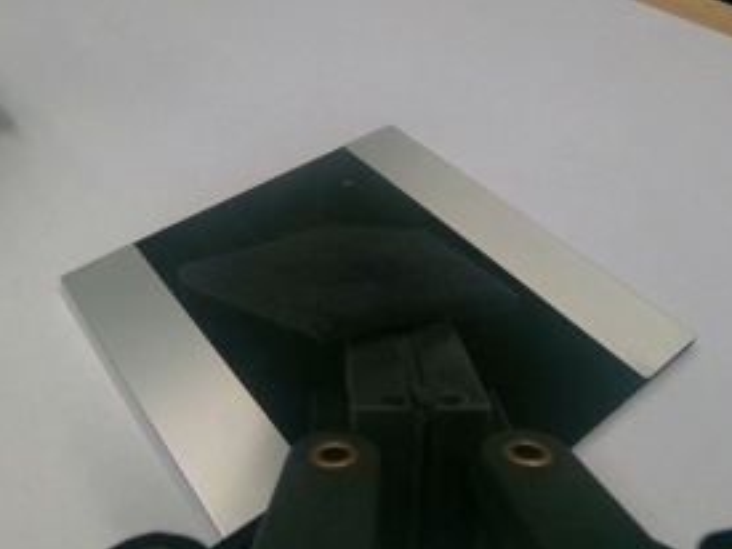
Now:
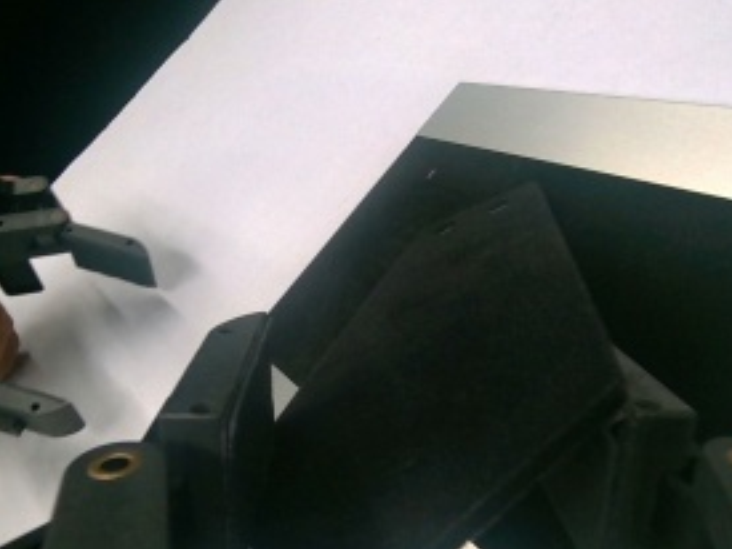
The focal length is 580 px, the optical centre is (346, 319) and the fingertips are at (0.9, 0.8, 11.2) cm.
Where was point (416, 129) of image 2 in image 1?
[343, 142]
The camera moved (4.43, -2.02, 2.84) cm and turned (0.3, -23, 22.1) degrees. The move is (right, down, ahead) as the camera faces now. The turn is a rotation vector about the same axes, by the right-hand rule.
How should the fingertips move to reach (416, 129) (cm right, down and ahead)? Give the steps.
Match in image 1: (343, 142)
Lens distortion: small
With the camera's turn undone = (343, 142) rotated by (-0.3, 23, -22.1) degrees = (509, 104)
Parallax in x = 509 - 416 = 93 px
Pixels from centre = 509 - 346 = 163 px
Depth = (focal length · move right - pixels from centre · move ahead) / parallax = (580 · 4.43 - 163 · 2.84) / 93 = (2569.4 - 462.92) / 93 = 2106.48 / 93 = 22.7 cm
Right of the camera = (x - centre x) · depth / focal length = (416 - 346) · 22.7 / 580 = 2.7 cm
Down from the camera = (y - centre y) · depth / focal length = (129 - 319) · 22.7 / 580 = -7.4 cm
Offset = (right, down, depth) - fingertips = (2.7, -7.4, 22.7) - (0.9, 0.8, 11.2) = (1.8, -8.2, 11.5) cm
Between the fingers? no
